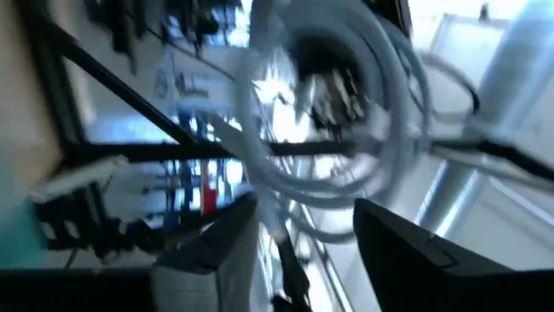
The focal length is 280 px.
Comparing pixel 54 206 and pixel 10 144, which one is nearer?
pixel 10 144

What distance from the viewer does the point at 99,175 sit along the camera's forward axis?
0.501 m

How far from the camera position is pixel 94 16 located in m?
0.670

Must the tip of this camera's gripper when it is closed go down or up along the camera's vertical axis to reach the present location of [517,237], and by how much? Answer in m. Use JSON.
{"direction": "down", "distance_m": 0.563}

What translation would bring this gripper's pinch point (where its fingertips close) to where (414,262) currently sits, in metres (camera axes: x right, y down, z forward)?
(0.022, 0.006, -0.043)

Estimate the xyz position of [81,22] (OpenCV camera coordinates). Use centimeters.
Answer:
(-42.5, -29.3, 59.5)

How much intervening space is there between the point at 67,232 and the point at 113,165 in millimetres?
212

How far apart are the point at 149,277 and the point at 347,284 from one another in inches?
146.63

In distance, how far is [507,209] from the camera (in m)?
2.139

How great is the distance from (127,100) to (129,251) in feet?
1.256

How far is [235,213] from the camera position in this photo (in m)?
0.091

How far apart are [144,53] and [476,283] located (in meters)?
0.923

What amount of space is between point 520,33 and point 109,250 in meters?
2.415

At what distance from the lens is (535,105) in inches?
72.90

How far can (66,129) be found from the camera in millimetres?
496

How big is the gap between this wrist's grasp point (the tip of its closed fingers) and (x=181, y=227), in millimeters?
679

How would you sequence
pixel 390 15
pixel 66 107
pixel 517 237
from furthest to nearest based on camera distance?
pixel 517 237, pixel 66 107, pixel 390 15

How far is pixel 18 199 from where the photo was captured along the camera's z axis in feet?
1.257

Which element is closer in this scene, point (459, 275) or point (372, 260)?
point (459, 275)

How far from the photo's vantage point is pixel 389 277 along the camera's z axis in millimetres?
80

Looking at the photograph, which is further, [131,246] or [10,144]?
[131,246]

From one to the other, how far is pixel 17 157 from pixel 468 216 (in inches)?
111.02

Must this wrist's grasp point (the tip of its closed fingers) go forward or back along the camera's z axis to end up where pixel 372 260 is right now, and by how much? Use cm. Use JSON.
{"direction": "back", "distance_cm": 1.9}

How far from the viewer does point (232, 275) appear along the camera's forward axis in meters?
0.070

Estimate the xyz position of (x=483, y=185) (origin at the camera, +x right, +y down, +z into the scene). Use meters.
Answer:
(1.648, 0.213, 2.238)

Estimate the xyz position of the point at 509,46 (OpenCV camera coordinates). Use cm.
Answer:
(148.7, -72.5, 179.0)

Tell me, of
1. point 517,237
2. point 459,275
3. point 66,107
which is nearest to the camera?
point 459,275
